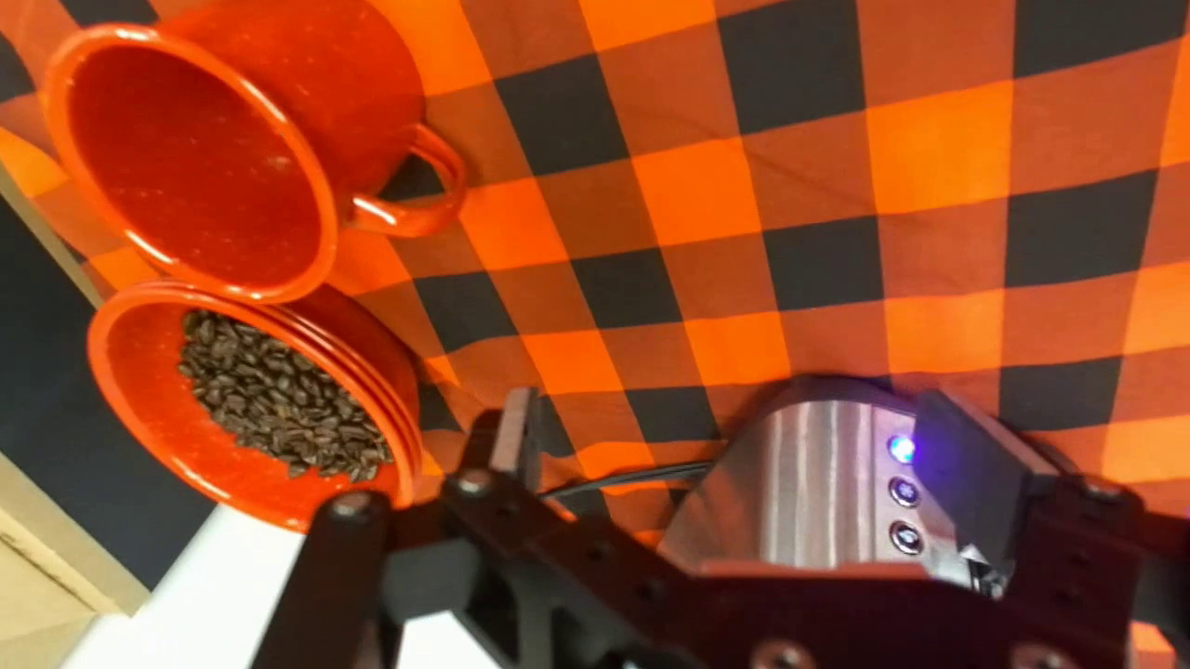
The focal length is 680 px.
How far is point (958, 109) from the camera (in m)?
0.211
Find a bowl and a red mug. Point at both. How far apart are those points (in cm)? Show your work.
Bowl: pixel (320, 323), depth ≈ 27.6 cm
Red mug: pixel (237, 128), depth ≈ 26.6 cm
Difference across the image ≈ 8.1 cm
Depth difference = 27.6 - 26.6 = 1.0 cm
Total distance = sqrt(difference across the image^2 + depth difference^2) = sqrt(8.1^2 + 1.0^2) = 8.2 cm
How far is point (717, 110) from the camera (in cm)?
23.0
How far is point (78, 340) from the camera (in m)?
0.710
